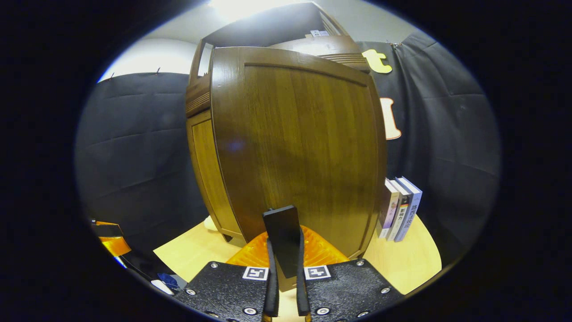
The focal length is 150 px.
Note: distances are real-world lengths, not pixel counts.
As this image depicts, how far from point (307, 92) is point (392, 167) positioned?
2.880 feet

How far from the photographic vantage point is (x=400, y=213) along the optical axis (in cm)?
31.4

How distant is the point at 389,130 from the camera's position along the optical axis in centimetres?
69.4

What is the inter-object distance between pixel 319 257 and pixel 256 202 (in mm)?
88

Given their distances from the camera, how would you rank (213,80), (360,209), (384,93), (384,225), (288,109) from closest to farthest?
(213,80) → (288,109) → (360,209) → (384,225) → (384,93)

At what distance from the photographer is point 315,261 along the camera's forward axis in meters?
0.075

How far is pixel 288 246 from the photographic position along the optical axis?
0.115 metres

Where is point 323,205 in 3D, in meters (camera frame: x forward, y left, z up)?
(0.191, -0.054, -0.073)

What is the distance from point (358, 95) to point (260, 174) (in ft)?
0.681

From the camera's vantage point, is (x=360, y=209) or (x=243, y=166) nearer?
(x=243, y=166)

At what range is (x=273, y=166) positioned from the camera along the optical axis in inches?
5.88

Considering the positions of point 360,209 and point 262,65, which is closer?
point 262,65

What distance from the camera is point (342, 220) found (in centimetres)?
22.0

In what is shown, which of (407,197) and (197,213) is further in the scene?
(197,213)

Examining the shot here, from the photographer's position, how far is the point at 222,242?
481 millimetres

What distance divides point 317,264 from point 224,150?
0.426 ft

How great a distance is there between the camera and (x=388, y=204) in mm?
358

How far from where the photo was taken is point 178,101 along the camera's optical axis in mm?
942

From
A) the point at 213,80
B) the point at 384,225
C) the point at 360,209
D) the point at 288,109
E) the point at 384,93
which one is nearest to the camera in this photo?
the point at 213,80

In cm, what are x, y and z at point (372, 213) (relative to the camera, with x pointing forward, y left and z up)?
(25.9, -19.7, -13.4)

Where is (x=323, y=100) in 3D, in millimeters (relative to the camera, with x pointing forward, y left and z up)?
(166, -48, 89)

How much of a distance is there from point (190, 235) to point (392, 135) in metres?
1.317
